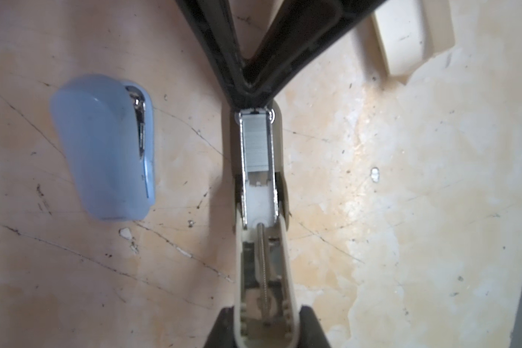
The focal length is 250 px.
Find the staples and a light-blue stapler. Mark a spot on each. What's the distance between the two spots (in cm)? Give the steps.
Staples: pixel (254, 143), depth: about 11.9 cm
Light-blue stapler: pixel (104, 146), depth: about 9.9 cm
Offset in the image plane: about 5.8 cm
Depth offset = 11.9 - 9.9 = 2.0 cm
Distance = sqrt(offset in the image plane^2 + depth offset^2) = sqrt(5.8^2 + 2.0^2) = 6.1 cm
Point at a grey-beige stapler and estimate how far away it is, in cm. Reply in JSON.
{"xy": [265, 267], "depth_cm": 10.4}
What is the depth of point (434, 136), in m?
0.144
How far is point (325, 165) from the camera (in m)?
0.142
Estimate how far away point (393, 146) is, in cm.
14.3
